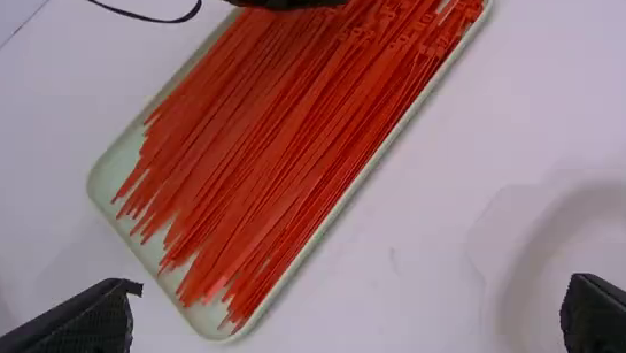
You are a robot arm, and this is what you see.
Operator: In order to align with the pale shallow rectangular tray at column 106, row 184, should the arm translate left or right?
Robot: left
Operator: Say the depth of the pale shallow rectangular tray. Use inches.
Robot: about 17.9 inches
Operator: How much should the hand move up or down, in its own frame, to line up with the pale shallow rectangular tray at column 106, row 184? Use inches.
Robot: down: 6.6 inches
